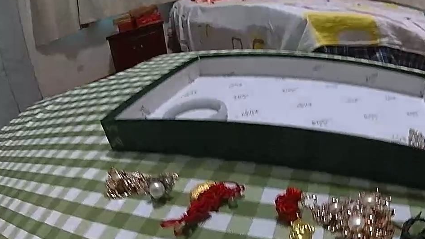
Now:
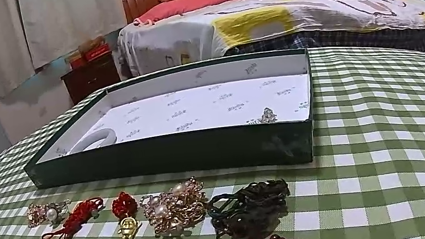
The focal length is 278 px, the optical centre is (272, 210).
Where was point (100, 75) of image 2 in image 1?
[146, 43]
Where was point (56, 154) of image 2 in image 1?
[140, 113]
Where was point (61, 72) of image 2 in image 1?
[106, 32]
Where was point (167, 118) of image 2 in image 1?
[291, 107]
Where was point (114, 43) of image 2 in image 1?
[166, 14]
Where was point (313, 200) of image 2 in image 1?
out of view
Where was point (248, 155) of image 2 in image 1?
[421, 178]
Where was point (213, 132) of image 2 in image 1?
[403, 148]
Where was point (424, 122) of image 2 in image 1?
out of view
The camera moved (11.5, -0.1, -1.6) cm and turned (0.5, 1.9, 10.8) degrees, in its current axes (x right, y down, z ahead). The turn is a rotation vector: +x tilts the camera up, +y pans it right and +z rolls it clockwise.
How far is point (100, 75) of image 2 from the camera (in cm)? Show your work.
Same point in image 1: (146, 43)
Lens distortion: too large to triangulate
Depth by eye ≈ 171.4 cm
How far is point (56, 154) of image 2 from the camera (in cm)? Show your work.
Same point in image 1: (140, 113)
Lens distortion: too large to triangulate
Depth by eye ≈ 28.4 cm
